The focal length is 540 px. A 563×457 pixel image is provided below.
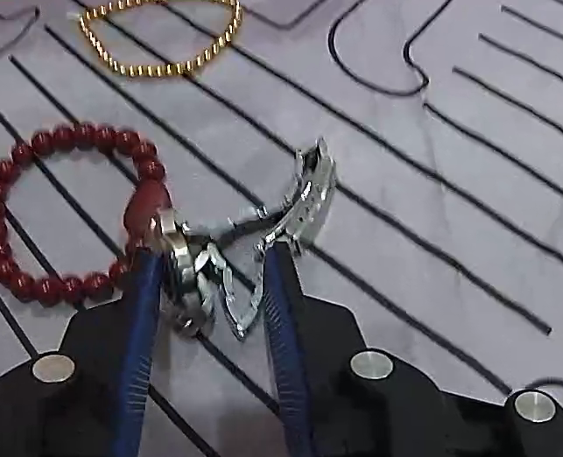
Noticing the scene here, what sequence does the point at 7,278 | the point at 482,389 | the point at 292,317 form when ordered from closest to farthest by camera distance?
the point at 292,317, the point at 482,389, the point at 7,278

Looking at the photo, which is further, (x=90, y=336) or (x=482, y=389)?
(x=482, y=389)

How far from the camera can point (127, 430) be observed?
0.218ft

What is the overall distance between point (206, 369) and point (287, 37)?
0.365 feet

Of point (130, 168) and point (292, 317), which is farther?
point (130, 168)

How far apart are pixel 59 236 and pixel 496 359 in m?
0.124

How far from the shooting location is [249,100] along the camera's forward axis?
166 millimetres

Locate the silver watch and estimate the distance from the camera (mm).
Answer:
(202,270), 135 mm

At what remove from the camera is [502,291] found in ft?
0.428

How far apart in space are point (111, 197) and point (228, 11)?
8.1 cm

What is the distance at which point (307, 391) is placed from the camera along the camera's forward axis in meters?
0.073

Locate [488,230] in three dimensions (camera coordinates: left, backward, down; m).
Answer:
(-0.055, -0.138, 0.002)

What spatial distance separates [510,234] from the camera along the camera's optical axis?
5.39 inches

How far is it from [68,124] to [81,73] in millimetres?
23

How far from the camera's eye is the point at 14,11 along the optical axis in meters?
0.200

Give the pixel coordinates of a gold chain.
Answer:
(163, 34)

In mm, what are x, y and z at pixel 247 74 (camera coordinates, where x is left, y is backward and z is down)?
(11, -171, -49)

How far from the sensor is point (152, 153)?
157mm

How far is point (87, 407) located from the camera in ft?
0.219
